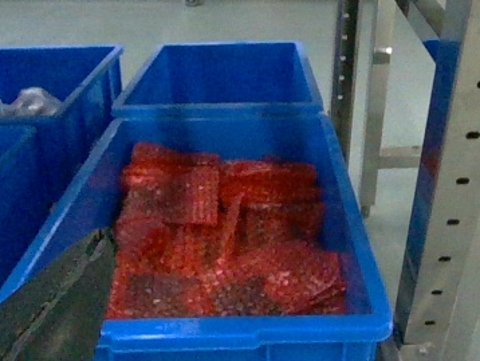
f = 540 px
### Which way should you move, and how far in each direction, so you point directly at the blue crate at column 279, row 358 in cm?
Shift 1.2 centimetres to the left and 34.0 centimetres down.

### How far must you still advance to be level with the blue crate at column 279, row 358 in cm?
Looks like 22.4 centimetres.

